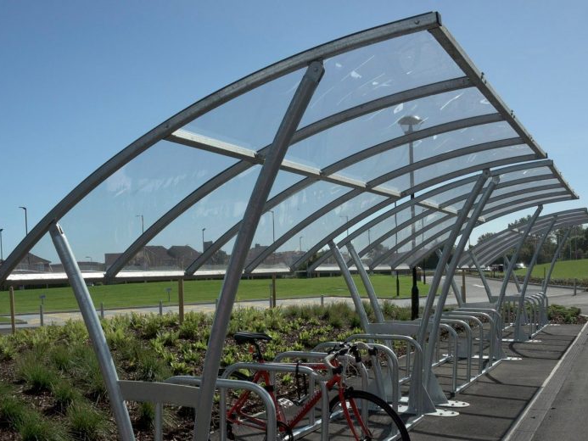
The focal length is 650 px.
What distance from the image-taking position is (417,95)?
5.41 meters

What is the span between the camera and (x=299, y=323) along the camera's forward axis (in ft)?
44.3

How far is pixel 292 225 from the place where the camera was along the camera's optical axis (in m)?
7.77

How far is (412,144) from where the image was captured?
7.29m

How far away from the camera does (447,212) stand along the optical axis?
35.3 ft

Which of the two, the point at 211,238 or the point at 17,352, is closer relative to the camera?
the point at 211,238

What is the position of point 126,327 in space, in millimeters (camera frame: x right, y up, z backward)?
(-2747, -1755, -10641)

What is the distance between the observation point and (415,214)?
34.0 feet

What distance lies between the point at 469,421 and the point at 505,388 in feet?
6.94

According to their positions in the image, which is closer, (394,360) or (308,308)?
(394,360)

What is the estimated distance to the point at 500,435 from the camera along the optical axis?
6.69 m

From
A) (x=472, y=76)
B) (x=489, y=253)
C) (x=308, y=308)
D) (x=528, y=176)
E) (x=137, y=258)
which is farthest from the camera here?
(x=489, y=253)

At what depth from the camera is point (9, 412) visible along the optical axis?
6.38 meters

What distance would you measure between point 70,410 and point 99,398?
71cm

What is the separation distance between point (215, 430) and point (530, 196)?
739 cm

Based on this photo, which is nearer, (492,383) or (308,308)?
(492,383)

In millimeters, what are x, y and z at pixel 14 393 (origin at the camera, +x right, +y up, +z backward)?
(-3011, -1872, -7030)

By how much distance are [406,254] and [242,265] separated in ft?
26.3

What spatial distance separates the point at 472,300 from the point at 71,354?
2981 centimetres

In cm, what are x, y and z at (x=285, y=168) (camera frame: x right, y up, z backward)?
(-8, 51, -629)

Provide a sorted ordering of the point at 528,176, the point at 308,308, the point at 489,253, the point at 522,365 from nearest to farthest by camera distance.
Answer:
the point at 528,176 < the point at 522,365 < the point at 308,308 < the point at 489,253

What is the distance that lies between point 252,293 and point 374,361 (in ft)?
118

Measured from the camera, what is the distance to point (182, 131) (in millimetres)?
5011
